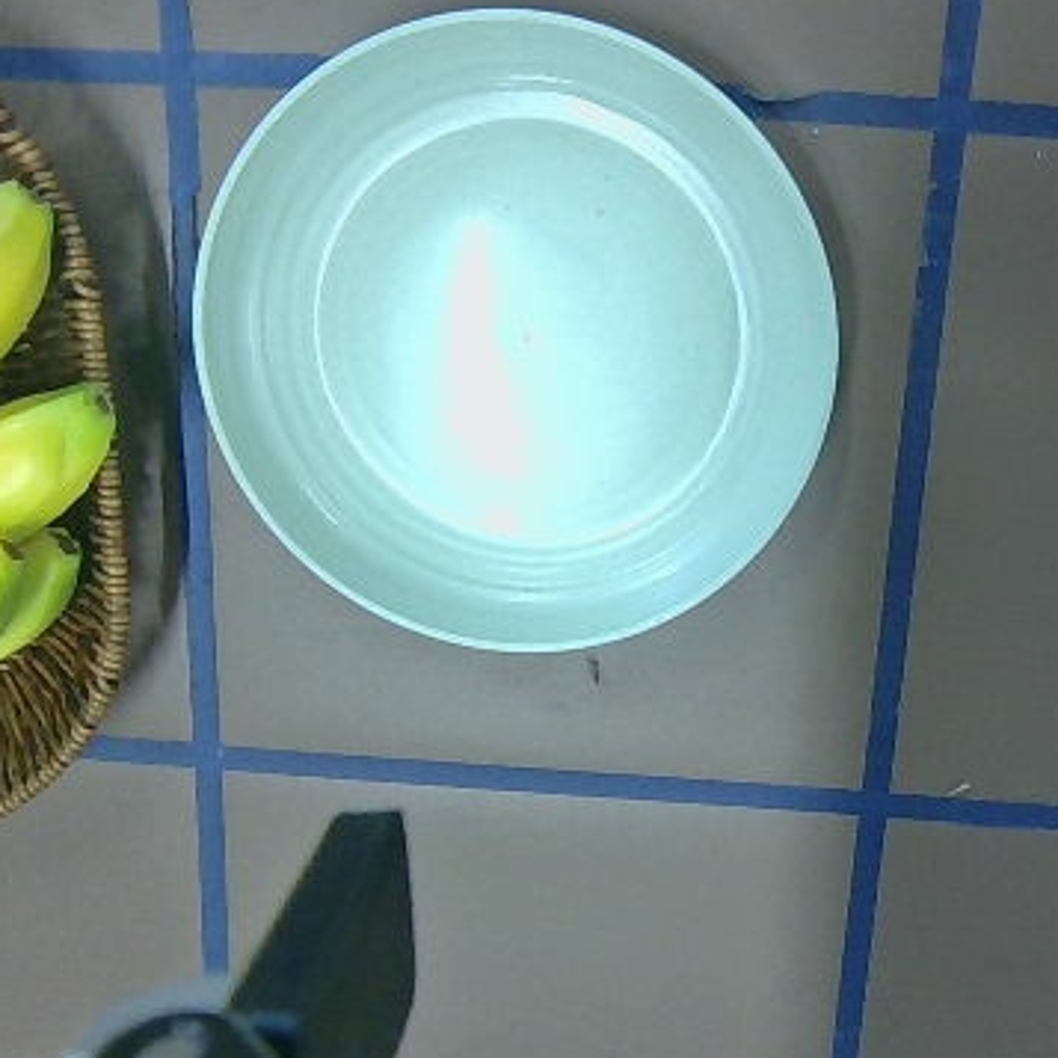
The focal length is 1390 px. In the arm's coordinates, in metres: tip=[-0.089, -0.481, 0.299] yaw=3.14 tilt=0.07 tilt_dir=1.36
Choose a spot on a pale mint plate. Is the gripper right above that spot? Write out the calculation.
Pale mint plate: at (517, 309)
Where the gripper would land: (791, 381)
Offset right in the image: about -0.087 m
Offset up in the image: about 0.023 m
Image right, in the arm's axes = (cos(yaw), sin(yaw)) = (cos(3.14), sin(3.14)) = (-1.000, 0.002)
Image up, in the arm's axes = (-sin(yaw), cos(yaw)) = (-0.002, -1.000)
Move = offset right * image right + offset up * image up = -0.087 * (-1.000, 0.002) + 0.023 * (-0.002, -1.000) = (0.087, -0.023) m
Target = tip + move = (-0.089, -0.481) + (0.087, -0.023) = (-0.002, -0.504) m
Distance to move = sqrt(0.087^2 + (-0.023)^2) = 0.090 m
Lined up (within 0.02 m)? 0.090 >= 0.02, so no
